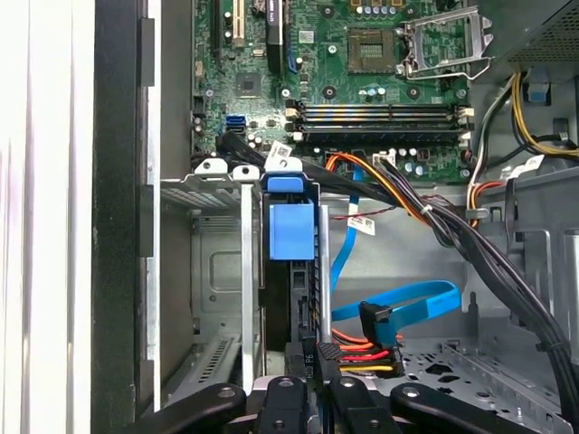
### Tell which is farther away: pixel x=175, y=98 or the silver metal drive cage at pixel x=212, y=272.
That would be the silver metal drive cage at pixel x=212, y=272.

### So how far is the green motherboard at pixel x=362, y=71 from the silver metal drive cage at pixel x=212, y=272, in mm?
~223 millimeters

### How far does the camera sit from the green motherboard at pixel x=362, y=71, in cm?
That's 32 centimeters.

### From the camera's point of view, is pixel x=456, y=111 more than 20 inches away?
No.

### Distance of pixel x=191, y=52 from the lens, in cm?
The camera is 31 centimeters from pixel x=191, y=52.

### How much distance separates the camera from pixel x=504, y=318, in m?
Maybe 0.28 meters.

